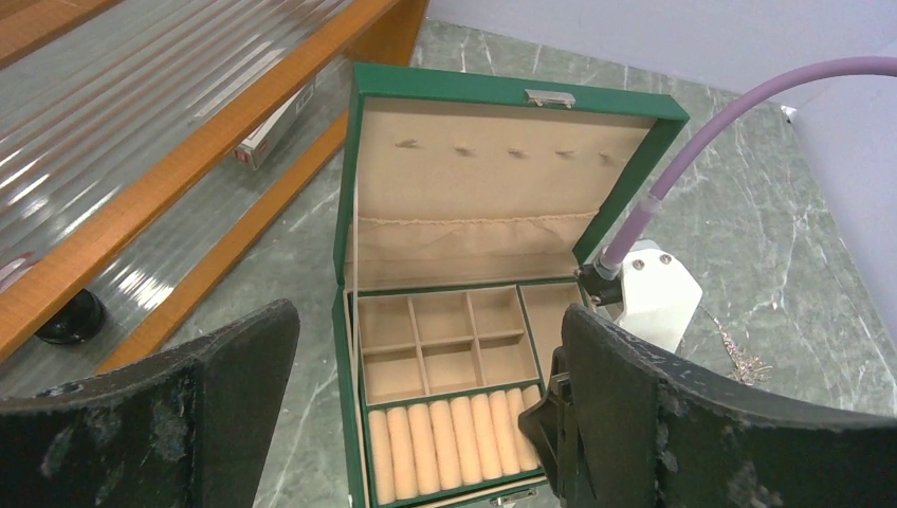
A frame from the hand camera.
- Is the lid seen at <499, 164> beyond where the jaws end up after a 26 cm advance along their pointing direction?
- no
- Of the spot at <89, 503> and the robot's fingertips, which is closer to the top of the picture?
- the robot's fingertips
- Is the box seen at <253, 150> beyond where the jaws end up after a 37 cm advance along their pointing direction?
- no
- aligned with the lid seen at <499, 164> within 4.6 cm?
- no
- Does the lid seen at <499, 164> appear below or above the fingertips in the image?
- above
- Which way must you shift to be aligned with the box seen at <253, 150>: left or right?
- left
